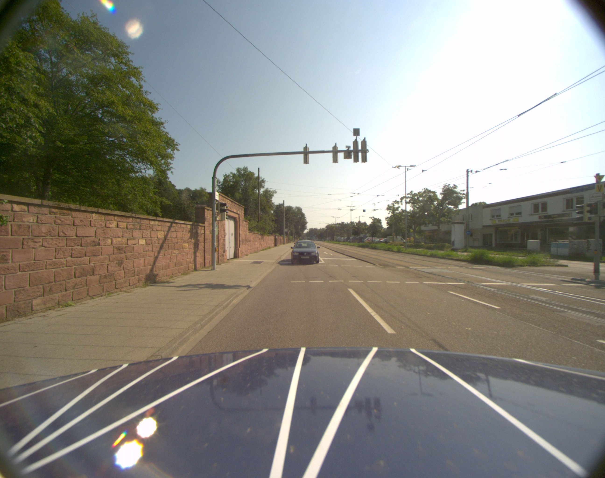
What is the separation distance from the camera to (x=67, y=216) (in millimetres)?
4279

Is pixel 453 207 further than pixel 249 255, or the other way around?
pixel 453 207

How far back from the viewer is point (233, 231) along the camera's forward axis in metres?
15.0

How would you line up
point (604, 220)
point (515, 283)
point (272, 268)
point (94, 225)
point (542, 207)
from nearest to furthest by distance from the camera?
point (94, 225)
point (515, 283)
point (272, 268)
point (604, 220)
point (542, 207)

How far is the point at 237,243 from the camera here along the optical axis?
1523 cm

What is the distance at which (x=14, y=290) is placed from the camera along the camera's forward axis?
139 inches

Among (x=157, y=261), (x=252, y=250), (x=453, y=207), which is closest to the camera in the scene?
(x=157, y=261)

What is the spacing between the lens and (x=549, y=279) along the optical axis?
29.2 feet

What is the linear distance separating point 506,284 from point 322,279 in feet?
22.5

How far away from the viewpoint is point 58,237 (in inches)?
163

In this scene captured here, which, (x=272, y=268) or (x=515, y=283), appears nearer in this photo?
(x=515, y=283)

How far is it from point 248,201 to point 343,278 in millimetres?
34776

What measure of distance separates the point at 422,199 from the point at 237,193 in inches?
1523

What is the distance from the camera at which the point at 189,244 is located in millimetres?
8855

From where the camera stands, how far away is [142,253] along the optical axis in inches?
250

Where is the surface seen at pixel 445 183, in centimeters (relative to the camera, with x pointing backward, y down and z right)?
(-3503, -950, 2341)

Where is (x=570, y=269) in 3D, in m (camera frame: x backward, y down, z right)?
(-11.53, 1.52, 14.49)

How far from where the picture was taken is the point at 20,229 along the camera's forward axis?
11.8ft

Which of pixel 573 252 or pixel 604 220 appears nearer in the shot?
pixel 573 252

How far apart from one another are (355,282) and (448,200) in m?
34.4

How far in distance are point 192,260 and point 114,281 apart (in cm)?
371

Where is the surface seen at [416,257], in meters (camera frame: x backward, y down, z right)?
(-19.26, 1.45, 10.18)

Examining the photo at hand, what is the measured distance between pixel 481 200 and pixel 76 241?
8869 centimetres
